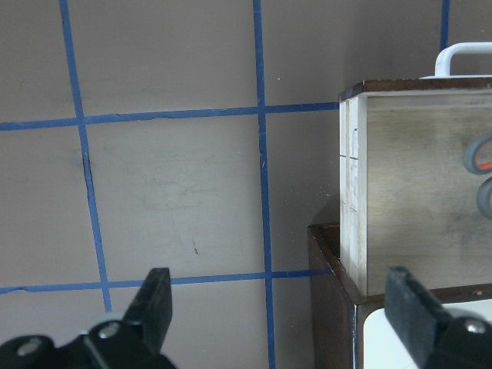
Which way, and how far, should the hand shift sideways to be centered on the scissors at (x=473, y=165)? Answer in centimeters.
Right 21.4 centimeters

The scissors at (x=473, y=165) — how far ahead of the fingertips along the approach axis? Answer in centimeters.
Around 22.6 centimeters

